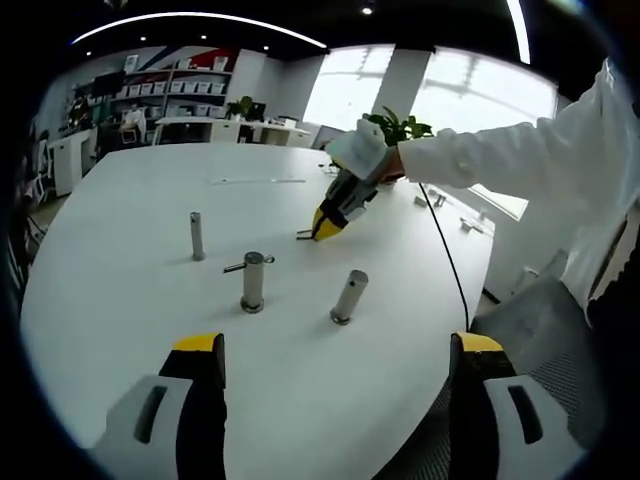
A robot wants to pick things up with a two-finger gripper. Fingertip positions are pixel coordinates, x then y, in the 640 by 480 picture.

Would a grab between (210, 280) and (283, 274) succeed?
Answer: Yes

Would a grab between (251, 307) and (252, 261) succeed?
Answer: Yes

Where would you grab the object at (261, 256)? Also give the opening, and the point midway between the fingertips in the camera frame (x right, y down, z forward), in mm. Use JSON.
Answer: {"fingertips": [[216, 277], [282, 285]], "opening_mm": 68, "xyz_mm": [-82, 37, 193]}

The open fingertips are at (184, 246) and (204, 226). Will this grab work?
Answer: Yes

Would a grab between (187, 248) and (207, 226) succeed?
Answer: Yes

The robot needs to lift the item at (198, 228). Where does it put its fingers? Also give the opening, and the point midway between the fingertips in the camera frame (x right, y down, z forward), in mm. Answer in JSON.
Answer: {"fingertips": [[183, 237], [209, 234]], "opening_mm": 35, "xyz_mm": [-169, -11, 221]}

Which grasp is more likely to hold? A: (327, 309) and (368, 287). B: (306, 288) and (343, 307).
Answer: A

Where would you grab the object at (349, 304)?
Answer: [[331, 288], [366, 306]]

